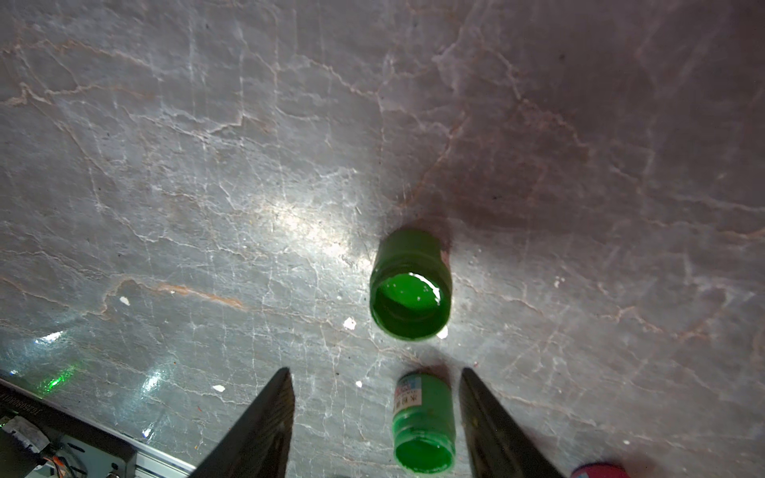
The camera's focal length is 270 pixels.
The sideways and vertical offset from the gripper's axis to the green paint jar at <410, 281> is 0.011m to the right and 0.028m up.
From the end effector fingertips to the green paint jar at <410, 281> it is 0.036m.
